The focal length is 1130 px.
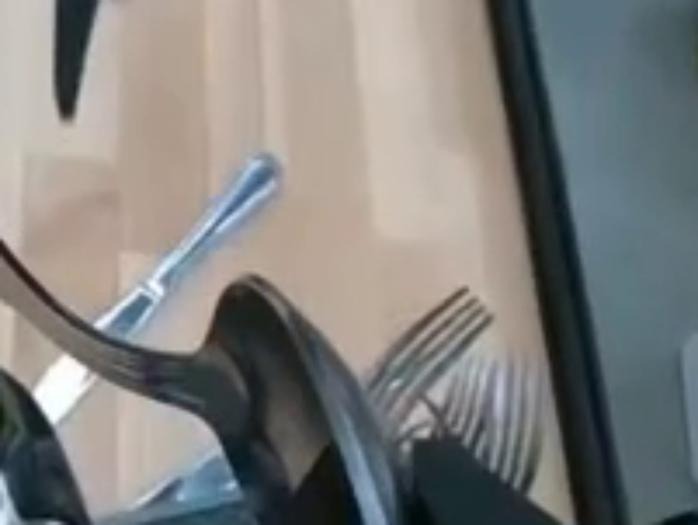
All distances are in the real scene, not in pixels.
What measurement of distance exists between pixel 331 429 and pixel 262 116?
1.721ft

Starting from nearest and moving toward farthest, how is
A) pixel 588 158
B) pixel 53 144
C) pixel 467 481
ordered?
pixel 467 481 → pixel 53 144 → pixel 588 158

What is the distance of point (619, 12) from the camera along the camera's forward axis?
2227 mm

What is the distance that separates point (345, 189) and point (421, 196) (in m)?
0.048

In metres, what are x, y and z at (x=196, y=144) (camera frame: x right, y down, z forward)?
(-0.080, -0.061, 0.588)

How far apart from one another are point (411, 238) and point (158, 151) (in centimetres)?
14.6

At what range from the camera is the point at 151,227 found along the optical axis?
55.2cm

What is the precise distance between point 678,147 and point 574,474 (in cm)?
162.8

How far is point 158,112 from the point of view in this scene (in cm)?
58.7

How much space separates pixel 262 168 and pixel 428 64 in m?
0.152

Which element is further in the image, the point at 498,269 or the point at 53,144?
the point at 498,269

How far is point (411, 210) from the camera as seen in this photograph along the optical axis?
2.072 feet

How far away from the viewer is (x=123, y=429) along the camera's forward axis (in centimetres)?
49.7

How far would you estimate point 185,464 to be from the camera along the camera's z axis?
0.502 metres

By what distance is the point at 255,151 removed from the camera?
602 mm

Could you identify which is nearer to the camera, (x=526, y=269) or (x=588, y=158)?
(x=526, y=269)

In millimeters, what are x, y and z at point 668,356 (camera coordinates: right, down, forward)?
(511, 153, 1858)

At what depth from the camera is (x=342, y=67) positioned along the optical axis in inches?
25.93

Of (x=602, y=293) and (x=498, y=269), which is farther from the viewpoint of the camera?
(x=602, y=293)

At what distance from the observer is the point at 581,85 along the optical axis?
208.1 cm

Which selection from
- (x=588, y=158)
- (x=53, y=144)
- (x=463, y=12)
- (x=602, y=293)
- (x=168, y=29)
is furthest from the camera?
(x=588, y=158)

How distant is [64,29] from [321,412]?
0.761ft

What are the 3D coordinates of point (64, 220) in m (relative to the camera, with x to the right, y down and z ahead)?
(-0.136, -0.020, 0.532)
